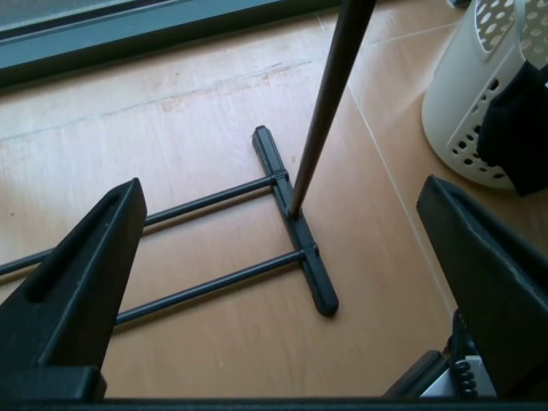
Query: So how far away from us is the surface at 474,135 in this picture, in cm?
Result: That's 65.4cm.
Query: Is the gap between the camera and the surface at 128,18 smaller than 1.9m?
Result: Yes.
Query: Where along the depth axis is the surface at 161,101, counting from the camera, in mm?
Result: The surface at 161,101 sits about 809mm away.
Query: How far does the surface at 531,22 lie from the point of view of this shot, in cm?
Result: Its depth is about 76.0cm.
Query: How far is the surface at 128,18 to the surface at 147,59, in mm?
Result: They're about 92mm apart.
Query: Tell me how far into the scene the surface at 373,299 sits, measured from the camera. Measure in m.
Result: Around 0.705m.
